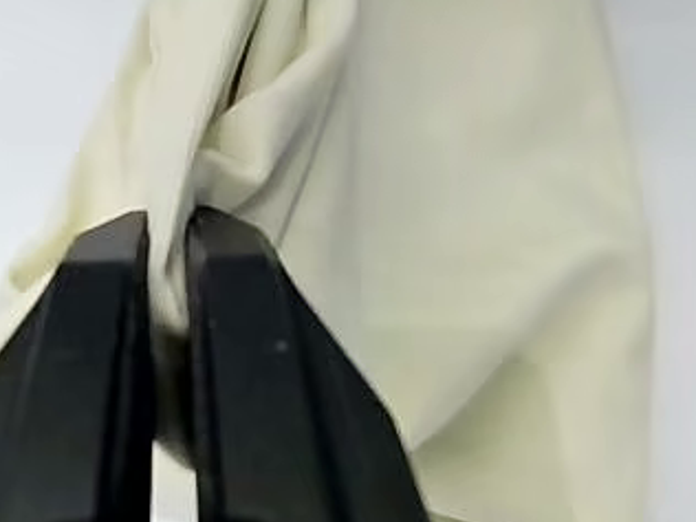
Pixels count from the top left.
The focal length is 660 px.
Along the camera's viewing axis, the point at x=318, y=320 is 2.8 inches out.
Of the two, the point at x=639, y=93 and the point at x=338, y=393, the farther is the point at x=639, y=93.
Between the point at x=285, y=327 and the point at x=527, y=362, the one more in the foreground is the point at x=285, y=327.
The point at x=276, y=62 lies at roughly 4.7 inches from the camera.
